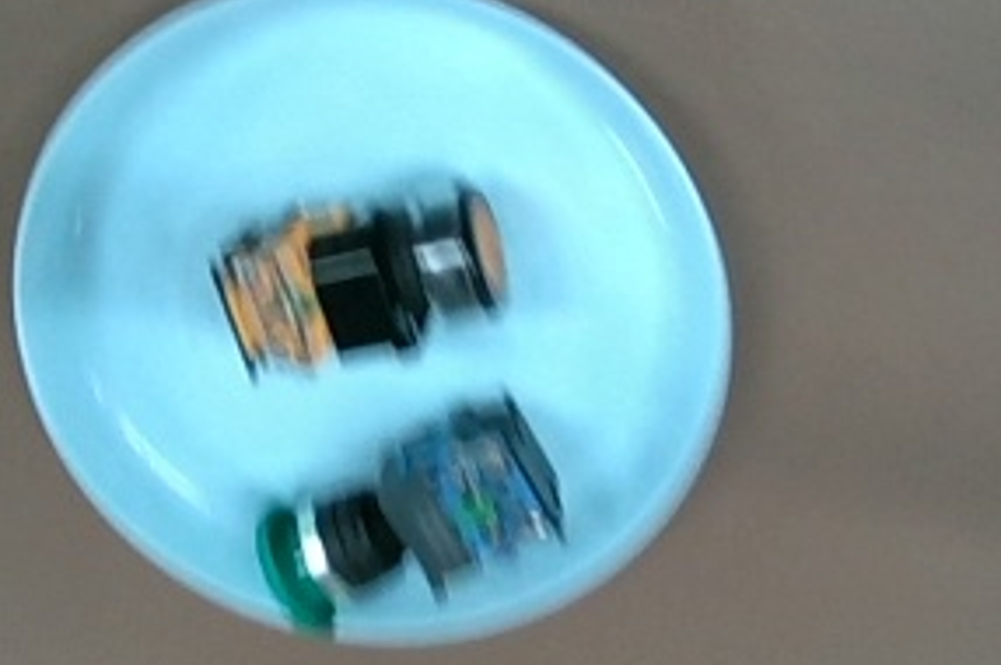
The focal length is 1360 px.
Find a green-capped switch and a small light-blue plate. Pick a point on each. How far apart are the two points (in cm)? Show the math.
Green-capped switch: at (411, 519), depth ≈ 35.6 cm
Small light-blue plate: at (148, 152), depth ≈ 35.6 cm
Gap across the image ≈ 11.8 cm
Depth gap = 35.6 - 35.6 = 0.0 cm
Straight-line distance = sqrt(gap across the image^2 + depth gap^2) = sqrt(11.8^2 + 0.0^2) = 11.8 cm
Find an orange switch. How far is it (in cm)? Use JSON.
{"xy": [358, 285], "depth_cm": 33.2}
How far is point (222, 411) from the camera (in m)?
0.381
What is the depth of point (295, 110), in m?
0.348
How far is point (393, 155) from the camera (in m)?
0.349
